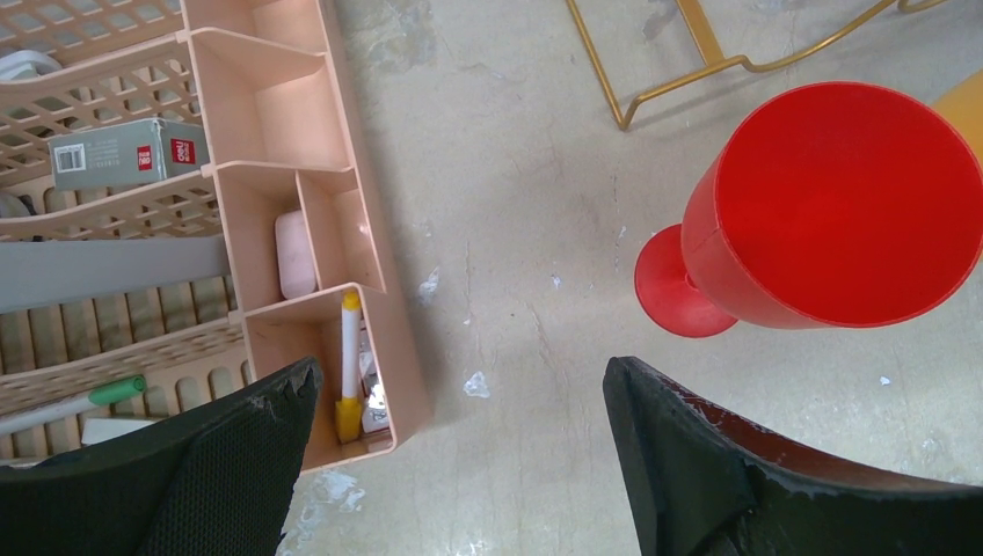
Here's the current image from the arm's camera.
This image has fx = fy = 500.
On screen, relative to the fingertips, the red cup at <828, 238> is higher.
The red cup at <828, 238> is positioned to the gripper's right.
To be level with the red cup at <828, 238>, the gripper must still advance 80 millimetres.
